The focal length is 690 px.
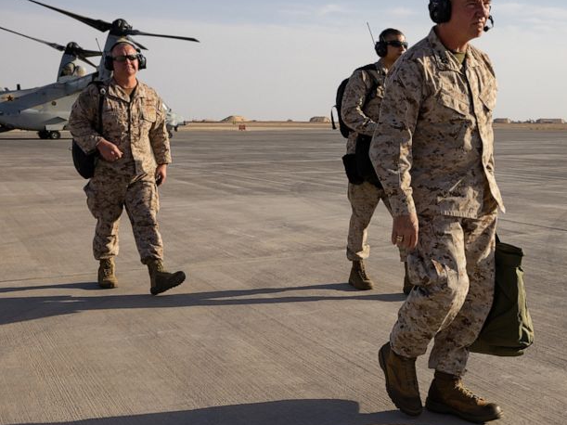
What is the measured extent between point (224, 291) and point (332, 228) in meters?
3.20

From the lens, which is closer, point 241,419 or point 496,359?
point 241,419

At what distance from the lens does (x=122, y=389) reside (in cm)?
377

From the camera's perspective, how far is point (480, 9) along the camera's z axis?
10.4 ft

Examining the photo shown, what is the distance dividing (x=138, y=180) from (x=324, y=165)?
45.0 ft

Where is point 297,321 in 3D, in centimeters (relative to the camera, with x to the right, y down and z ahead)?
(10, 78, 496)

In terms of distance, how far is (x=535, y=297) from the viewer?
545 cm

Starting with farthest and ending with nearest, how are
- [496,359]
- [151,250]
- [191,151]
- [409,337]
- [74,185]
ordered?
[191,151], [74,185], [151,250], [496,359], [409,337]

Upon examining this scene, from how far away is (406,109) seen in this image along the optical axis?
318 cm

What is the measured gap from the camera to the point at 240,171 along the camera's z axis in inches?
679

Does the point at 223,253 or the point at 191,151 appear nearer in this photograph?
the point at 223,253

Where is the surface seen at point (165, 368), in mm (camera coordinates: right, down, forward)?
(-681, 904, 4057)

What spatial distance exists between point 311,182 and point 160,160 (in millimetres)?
8423

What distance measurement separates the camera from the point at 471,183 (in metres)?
3.29

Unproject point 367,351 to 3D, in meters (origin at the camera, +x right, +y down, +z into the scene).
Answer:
(0.53, 0.87, 4.33)

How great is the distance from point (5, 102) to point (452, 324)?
32058 mm

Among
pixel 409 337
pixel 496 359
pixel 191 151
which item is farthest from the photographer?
pixel 191 151

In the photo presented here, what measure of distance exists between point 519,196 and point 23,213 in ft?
26.4

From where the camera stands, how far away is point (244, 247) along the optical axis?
7.65 m

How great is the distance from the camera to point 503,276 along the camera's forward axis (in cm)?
332

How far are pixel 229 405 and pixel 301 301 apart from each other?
6.69ft

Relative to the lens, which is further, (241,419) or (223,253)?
(223,253)

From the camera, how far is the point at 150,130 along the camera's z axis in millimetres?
6179
